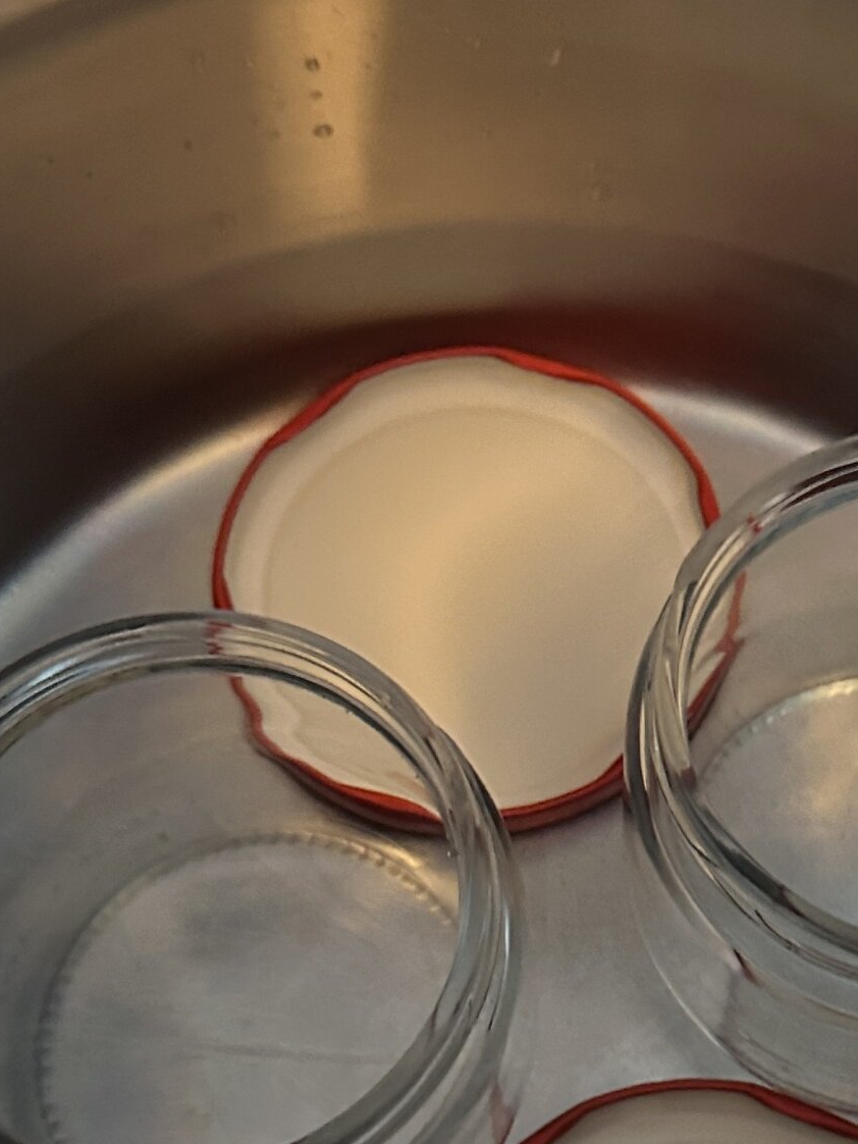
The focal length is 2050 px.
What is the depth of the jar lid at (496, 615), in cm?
32.7
